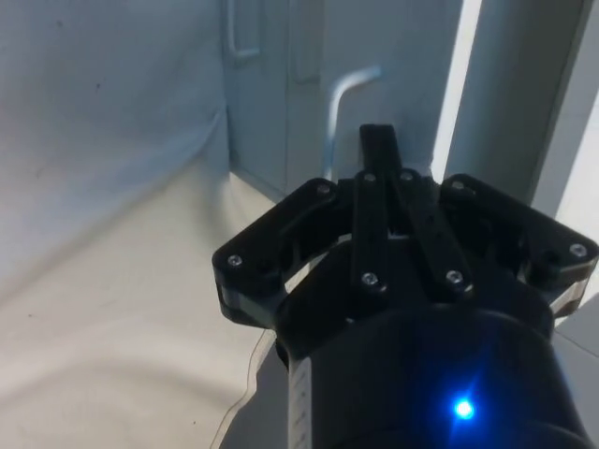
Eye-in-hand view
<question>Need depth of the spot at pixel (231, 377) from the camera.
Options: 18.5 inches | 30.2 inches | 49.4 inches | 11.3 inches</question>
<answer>30.2 inches</answer>
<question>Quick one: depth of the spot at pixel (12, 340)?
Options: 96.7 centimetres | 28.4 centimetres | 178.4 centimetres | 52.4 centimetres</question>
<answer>52.4 centimetres</answer>
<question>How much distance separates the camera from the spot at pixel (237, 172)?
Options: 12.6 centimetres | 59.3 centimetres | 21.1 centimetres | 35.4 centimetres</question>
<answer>59.3 centimetres</answer>
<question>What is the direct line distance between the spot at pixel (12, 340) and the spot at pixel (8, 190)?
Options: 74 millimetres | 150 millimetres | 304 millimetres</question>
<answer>150 millimetres</answer>
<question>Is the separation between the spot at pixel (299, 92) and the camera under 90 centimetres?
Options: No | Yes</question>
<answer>Yes</answer>
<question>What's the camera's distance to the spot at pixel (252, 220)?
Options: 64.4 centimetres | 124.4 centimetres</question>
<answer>64.4 centimetres</answer>
